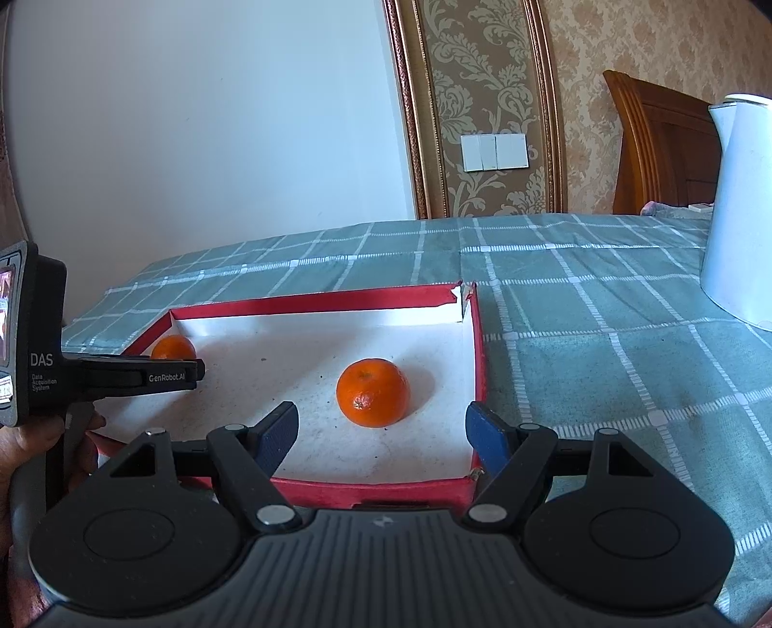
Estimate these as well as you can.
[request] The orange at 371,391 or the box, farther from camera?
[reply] The box.
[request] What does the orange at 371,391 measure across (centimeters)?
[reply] 4.4cm.
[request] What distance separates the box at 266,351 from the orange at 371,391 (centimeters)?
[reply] 14.4cm.
